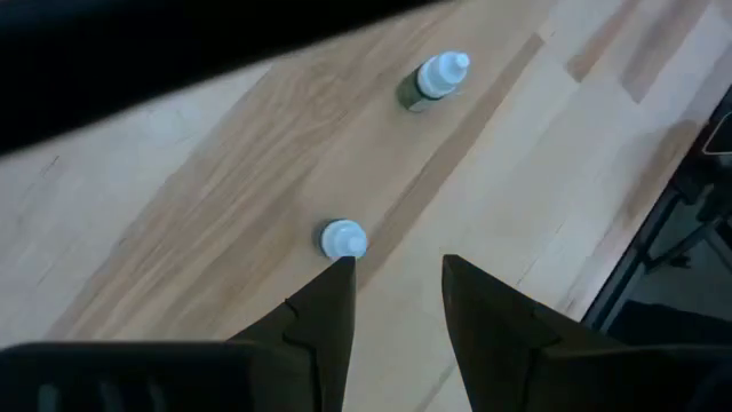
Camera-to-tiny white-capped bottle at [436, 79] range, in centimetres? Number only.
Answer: 16.2
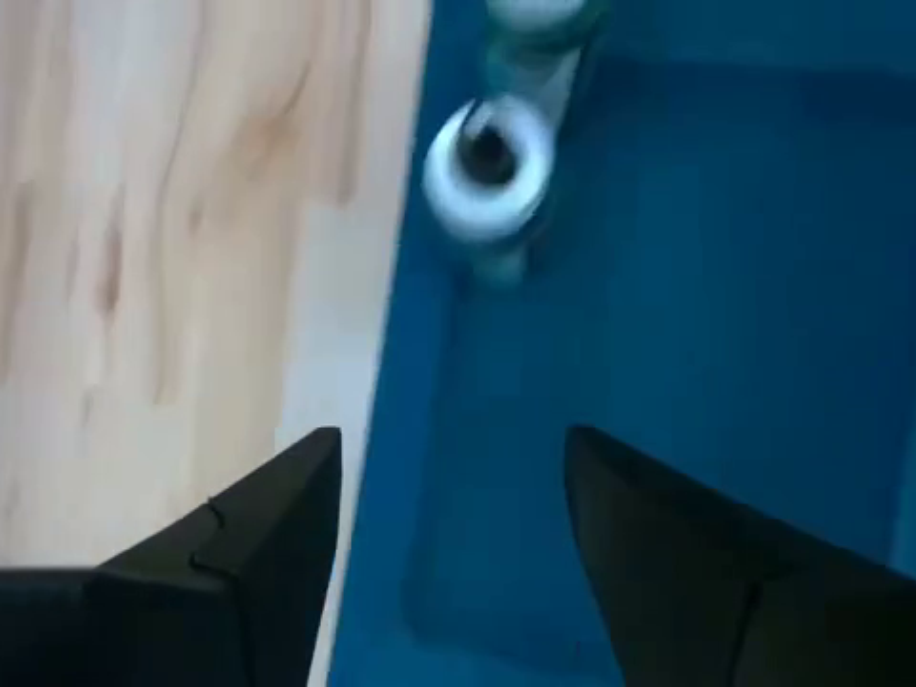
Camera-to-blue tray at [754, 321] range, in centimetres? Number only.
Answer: 21.8
